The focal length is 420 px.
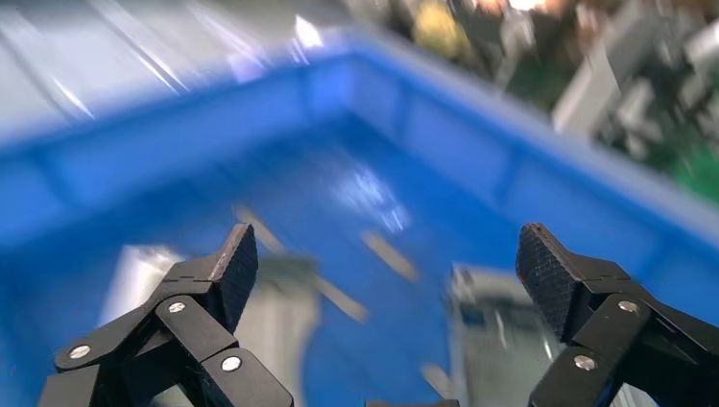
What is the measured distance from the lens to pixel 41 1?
1.738 ft

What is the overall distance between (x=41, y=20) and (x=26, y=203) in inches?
13.63

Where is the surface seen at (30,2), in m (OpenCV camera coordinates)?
(-0.407, -0.249, 0.524)

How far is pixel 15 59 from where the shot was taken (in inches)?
17.32

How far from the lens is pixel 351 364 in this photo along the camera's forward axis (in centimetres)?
24.9

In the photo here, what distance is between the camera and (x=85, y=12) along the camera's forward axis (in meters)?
0.525

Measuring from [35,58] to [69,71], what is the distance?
4.7cm

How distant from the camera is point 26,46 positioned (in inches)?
18.07

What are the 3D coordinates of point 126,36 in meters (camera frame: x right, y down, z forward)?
(-0.273, -0.195, 0.494)

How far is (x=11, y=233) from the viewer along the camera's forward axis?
275 millimetres

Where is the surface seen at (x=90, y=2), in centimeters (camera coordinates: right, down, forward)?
(-34.7, -26.0, 54.5)

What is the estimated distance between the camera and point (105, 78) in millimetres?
433

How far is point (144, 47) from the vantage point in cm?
48.2

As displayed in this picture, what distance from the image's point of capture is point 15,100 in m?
0.391

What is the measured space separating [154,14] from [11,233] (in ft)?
1.222
